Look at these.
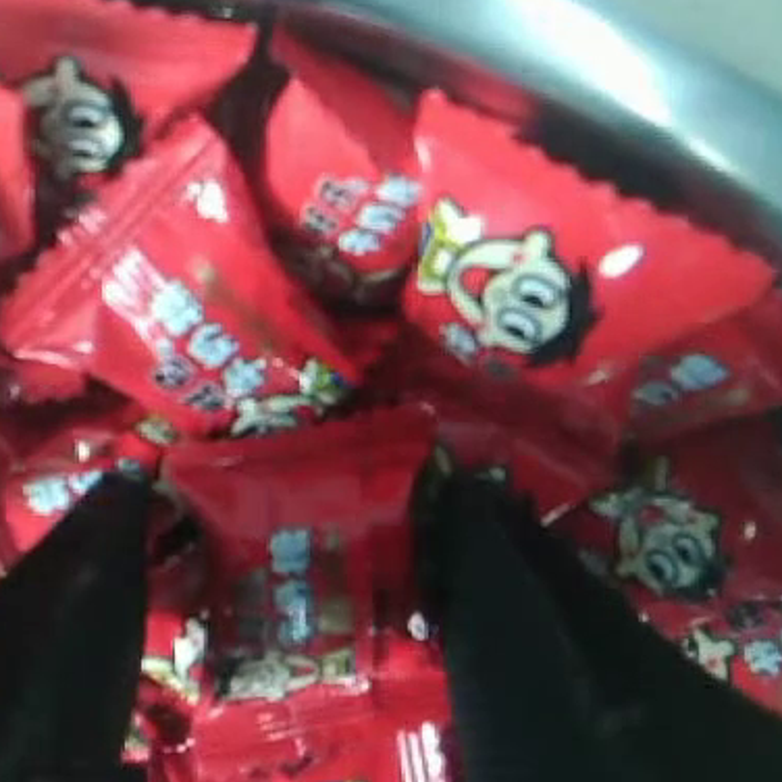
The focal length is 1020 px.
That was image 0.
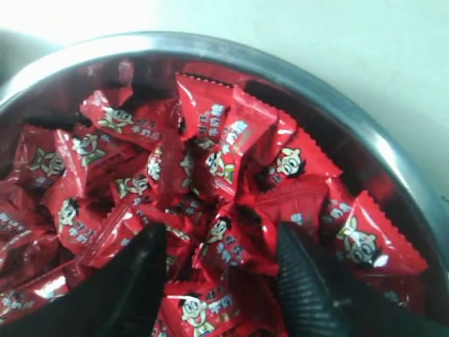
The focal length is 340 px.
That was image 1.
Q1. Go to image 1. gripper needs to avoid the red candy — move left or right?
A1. left

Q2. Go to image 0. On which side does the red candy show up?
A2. left

